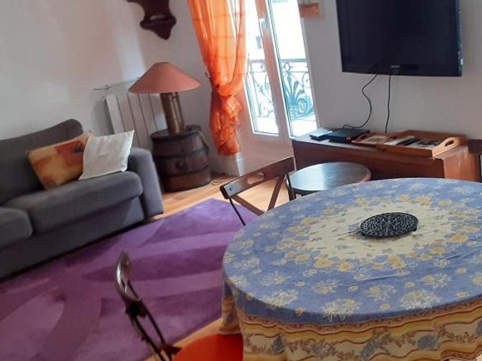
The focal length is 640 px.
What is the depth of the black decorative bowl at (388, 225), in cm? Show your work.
Edges: (358, 228), (418, 222)
Physical span: about 21.4 cm
Span in the image = sqrt((418 - 358)^2 + (228 - 222)^2) = 60 px
Depth = focal length * physical span / span in the image = 640 * 21.4 / 60 = 228.3 cm
